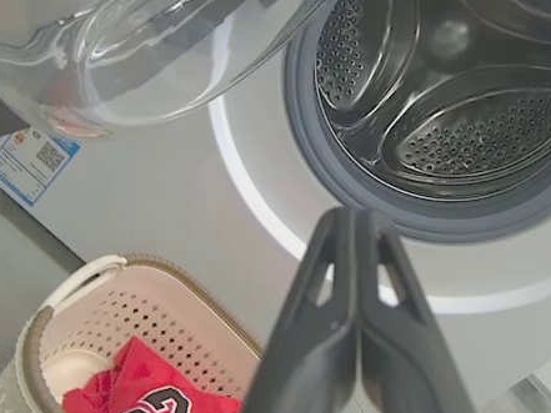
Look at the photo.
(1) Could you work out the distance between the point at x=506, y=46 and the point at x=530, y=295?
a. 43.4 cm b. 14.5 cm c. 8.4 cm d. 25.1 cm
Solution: d. 25.1 cm
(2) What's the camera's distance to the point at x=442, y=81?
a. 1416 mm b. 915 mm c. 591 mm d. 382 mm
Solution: c. 591 mm
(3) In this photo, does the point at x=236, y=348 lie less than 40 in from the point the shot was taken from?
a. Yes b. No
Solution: a. Yes
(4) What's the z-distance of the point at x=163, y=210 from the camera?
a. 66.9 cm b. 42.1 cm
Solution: a. 66.9 cm
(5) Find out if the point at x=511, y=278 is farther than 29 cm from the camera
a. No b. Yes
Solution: b. Yes
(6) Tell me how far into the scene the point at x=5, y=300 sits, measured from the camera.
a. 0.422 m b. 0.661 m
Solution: b. 0.661 m
